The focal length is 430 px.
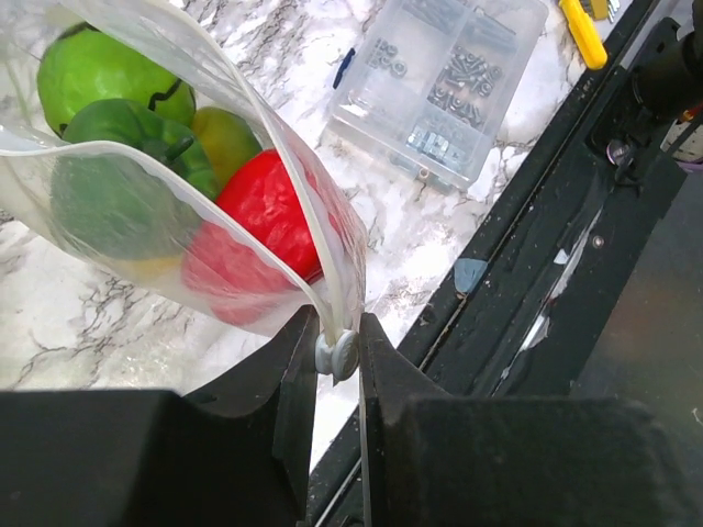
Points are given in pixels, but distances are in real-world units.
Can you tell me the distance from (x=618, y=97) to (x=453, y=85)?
185 millimetres

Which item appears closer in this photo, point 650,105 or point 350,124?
point 350,124

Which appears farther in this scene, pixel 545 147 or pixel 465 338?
pixel 545 147

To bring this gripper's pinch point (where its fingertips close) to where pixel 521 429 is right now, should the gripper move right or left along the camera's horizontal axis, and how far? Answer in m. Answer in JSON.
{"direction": "right", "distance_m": 0.019}

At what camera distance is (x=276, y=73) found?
1.220 ft

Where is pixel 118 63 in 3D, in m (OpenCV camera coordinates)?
(-0.117, -0.102, 0.211)

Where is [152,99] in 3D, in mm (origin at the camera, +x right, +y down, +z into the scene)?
(-103, -86, 217)

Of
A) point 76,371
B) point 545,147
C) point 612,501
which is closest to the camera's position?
point 612,501

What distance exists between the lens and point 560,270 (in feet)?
1.322

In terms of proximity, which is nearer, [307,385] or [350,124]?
[307,385]

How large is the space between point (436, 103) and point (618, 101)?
0.204 meters

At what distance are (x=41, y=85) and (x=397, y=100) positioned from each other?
0.267m

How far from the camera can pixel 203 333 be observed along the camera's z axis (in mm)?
327

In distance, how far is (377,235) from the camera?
1.208 ft

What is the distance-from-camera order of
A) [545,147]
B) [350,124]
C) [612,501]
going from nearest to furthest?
[612,501] → [350,124] → [545,147]

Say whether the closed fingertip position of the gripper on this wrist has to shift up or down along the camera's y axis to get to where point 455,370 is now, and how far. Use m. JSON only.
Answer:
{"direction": "down", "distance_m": 0.068}

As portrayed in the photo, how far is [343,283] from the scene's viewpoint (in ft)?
0.433

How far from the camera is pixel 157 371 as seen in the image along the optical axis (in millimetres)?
316

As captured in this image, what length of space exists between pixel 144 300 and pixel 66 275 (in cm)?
5.8

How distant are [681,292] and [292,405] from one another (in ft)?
1.582

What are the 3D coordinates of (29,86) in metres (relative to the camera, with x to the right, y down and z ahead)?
(-0.249, -0.140, 0.325)

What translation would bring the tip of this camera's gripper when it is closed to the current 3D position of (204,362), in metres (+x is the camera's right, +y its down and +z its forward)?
(-0.107, 0.052, 0.175)

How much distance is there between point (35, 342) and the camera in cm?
30.1

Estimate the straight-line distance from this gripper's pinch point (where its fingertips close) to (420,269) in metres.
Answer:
0.233

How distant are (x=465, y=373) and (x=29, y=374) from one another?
1.083 feet

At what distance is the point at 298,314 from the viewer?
0.137m

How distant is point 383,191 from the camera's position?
37.7 cm
